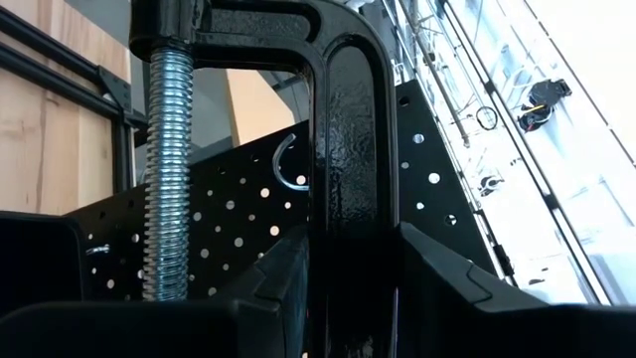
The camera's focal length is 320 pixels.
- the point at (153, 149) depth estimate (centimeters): 9.4
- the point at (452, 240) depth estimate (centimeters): 17.8
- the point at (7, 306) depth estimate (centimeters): 19.2
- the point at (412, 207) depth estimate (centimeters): 18.6
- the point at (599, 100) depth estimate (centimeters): 249.0
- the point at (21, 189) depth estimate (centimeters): 36.7
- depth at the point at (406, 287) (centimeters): 8.9
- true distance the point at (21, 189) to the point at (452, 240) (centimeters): 46.0
